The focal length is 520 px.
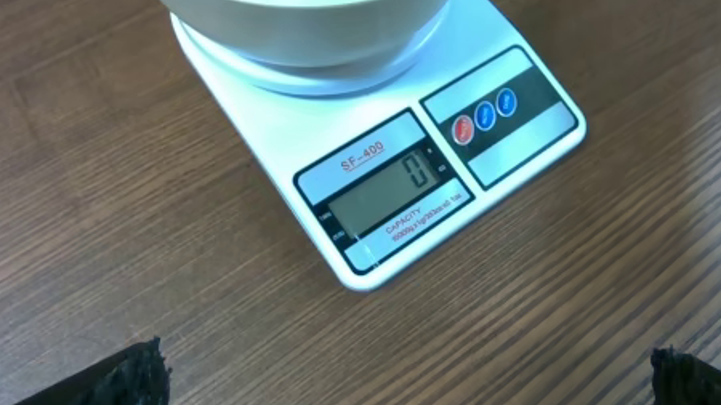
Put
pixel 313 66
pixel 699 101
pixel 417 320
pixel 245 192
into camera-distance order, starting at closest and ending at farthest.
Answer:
pixel 313 66, pixel 417 320, pixel 245 192, pixel 699 101

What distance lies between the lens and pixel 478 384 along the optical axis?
23.2 centimetres

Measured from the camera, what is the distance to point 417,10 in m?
0.195

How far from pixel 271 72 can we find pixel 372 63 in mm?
47

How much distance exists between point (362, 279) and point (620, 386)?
0.430 ft

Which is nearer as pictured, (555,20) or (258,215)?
(258,215)

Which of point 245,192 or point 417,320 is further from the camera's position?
point 245,192

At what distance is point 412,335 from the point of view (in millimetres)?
239

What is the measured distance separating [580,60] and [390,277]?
173mm

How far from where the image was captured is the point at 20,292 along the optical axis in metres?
0.245

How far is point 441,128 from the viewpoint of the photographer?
25.2cm

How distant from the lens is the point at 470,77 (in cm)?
26.0

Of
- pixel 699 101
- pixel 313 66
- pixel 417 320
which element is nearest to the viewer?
pixel 313 66

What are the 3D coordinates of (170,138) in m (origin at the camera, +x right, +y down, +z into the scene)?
(-0.094, -0.032, 0.272)

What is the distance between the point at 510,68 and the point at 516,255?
0.097m

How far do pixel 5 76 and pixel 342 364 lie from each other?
0.224 meters

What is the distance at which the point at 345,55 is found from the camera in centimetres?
21.1

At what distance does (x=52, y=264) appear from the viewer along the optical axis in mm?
249

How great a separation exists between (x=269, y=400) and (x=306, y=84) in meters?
0.140

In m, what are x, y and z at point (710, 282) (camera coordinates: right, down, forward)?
(0.180, 0.042, 0.248)

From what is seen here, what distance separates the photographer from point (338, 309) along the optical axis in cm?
24.3

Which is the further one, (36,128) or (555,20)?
(555,20)

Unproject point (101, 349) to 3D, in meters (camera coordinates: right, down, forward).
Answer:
(-0.110, 0.063, 0.237)
